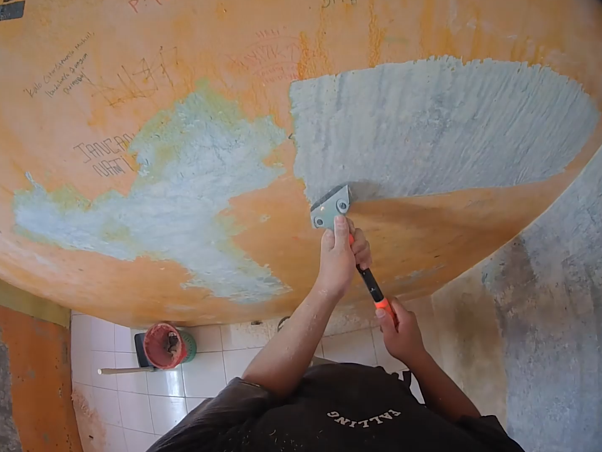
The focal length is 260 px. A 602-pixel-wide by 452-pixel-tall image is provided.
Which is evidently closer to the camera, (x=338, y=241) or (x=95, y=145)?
(x=95, y=145)

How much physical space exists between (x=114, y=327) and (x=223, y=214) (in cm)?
185.6

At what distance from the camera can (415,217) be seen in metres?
0.527

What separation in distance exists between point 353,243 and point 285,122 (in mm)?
222

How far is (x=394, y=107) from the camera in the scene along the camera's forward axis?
26.4cm

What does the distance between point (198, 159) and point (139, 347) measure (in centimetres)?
170.8

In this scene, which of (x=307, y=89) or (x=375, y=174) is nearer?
(x=307, y=89)

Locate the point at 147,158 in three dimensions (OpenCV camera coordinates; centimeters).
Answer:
(-18.9, -8.8, 27.3)

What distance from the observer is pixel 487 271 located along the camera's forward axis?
95.0cm

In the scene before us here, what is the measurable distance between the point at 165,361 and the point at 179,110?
1.565 metres

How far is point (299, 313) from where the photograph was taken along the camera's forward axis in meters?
0.399

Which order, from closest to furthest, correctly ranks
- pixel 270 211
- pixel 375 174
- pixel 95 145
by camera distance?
1. pixel 95 145
2. pixel 375 174
3. pixel 270 211

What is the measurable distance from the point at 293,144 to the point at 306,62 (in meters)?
0.111

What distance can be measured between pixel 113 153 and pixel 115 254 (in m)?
0.336

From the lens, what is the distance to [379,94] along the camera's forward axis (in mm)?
247

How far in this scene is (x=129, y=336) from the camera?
4.704 ft

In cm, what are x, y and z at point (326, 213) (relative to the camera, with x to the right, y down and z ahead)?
(4.1, -1.9, 41.6)

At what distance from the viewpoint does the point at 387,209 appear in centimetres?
47.3

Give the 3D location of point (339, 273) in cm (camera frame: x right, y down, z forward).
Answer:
(6.0, 7.1, 38.5)

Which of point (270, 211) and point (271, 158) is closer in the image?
point (271, 158)

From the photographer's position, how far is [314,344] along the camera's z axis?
39.4 centimetres

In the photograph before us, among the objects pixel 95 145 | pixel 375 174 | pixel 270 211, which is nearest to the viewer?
pixel 95 145

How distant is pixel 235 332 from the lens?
1.461 m
